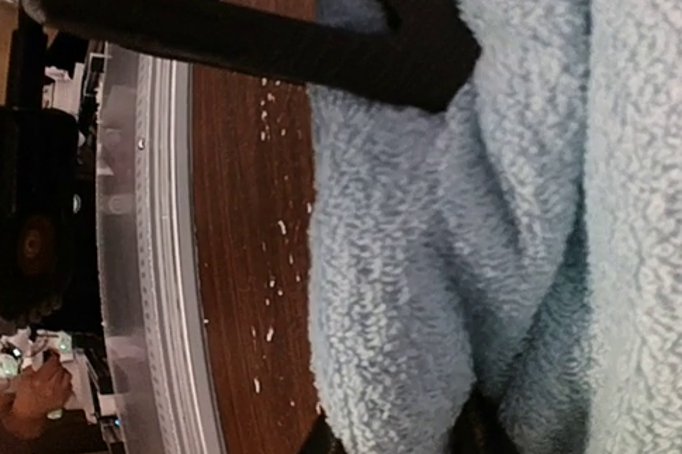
(1) vertical gripper-frame offset to the pale light-blue soft cloth towel seen at x=599, y=243 (cm)?
Solution: up 4.5
(2) Along the viewing direction, how far away is the pale light-blue soft cloth towel seen at x=599, y=243 (cm)? Leave out the unit.
Solution: 7.3
(3) Estimate how far the pale light-blue soft cloth towel seen at x=599, y=243 sits to the left or right of the gripper tips. [cm]
Solution: right 3.1
